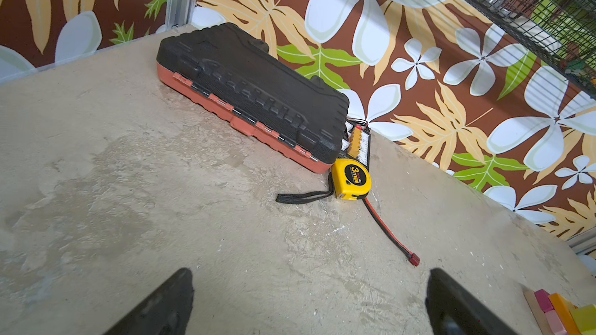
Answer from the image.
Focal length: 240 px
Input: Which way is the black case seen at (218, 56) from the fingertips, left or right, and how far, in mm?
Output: Left 122 mm.
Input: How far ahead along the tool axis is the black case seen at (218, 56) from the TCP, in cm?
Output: 28.5 cm.
